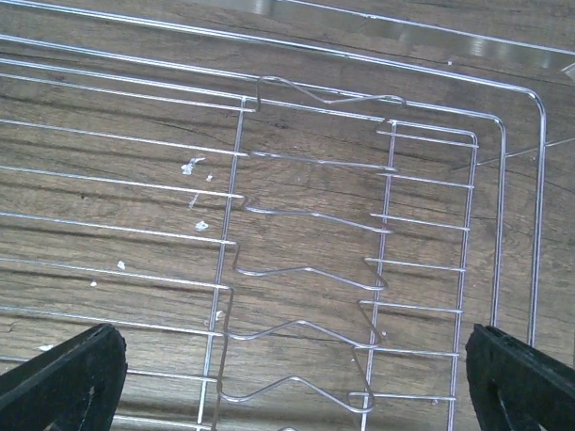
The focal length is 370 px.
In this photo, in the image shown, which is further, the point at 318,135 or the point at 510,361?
the point at 318,135

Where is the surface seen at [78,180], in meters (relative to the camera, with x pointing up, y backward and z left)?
(0.026, -0.267, 0.153)

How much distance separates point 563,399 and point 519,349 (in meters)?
0.015

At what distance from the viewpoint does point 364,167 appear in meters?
0.287

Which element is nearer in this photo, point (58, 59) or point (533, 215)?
point (58, 59)

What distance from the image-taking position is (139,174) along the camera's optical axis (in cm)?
27.1

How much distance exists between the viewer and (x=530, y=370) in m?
0.069

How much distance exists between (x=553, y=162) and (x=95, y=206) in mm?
365

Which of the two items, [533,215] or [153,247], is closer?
[153,247]

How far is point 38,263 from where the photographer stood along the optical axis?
259 millimetres

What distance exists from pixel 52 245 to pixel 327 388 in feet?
0.739

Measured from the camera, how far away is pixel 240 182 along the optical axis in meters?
0.277

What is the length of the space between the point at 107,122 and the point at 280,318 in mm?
194

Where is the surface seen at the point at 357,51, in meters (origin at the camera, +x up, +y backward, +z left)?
(0.132, -0.294, -0.056)

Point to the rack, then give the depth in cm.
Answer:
(301,269), 27.5 cm

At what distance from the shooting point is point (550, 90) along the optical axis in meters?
0.305

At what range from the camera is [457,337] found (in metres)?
0.271

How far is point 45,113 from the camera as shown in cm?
26.9
